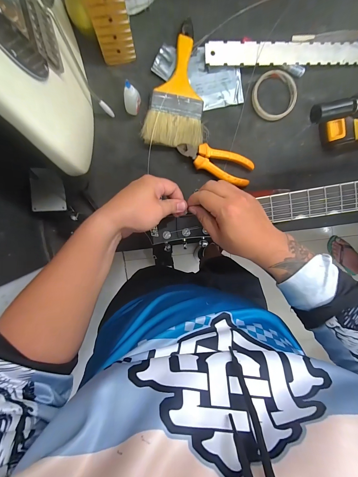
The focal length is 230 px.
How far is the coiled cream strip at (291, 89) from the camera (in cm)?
44.1
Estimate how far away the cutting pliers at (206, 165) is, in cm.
44.5
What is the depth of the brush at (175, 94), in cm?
41.8
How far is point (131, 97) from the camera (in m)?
0.378
